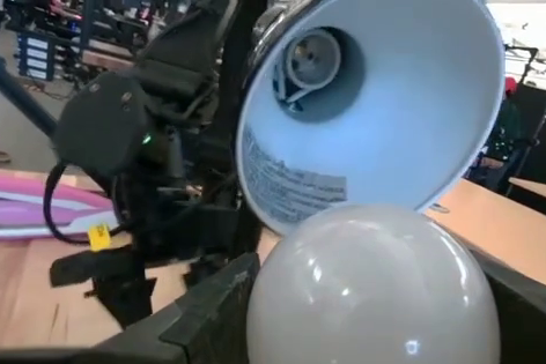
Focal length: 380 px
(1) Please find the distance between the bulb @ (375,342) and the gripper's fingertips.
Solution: Something like 35 mm.
